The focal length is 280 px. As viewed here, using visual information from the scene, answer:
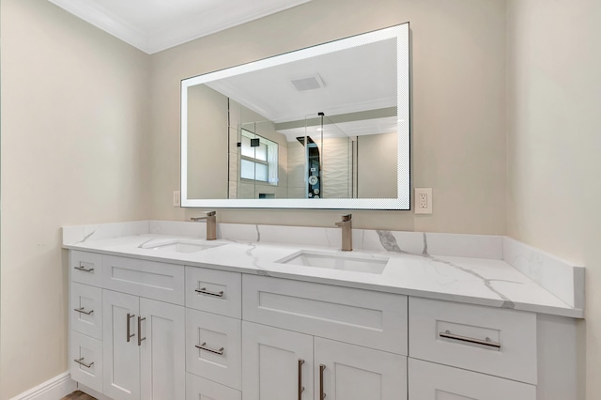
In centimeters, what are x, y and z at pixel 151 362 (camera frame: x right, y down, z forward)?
(-73, 80, 136)

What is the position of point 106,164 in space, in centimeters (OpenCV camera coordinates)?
(-133, -24, 191)

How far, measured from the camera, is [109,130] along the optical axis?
6.31 ft

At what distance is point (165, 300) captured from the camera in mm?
1322

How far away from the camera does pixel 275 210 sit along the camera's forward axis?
5.78 feet

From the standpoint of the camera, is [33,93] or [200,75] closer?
[33,93]

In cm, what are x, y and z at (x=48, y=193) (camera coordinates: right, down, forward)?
(-145, -4, 160)

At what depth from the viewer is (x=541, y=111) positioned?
947mm

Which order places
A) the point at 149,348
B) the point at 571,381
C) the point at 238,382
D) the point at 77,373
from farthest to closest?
the point at 77,373 → the point at 149,348 → the point at 238,382 → the point at 571,381

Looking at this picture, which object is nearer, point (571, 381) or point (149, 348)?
point (571, 381)

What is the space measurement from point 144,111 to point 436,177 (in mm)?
2134

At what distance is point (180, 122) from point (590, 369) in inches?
92.6

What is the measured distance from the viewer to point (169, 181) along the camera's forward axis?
2.12 metres

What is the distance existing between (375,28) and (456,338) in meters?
1.47

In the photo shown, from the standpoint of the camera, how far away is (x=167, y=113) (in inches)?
84.3

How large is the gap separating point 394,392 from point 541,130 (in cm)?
100

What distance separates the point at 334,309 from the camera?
98 cm

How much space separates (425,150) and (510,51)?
52 centimetres

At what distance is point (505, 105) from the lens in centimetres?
125

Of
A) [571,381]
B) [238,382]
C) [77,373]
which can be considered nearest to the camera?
[571,381]

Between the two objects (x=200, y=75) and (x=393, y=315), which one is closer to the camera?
(x=393, y=315)

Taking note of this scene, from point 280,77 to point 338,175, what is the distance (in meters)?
0.72

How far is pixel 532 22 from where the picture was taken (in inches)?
39.4
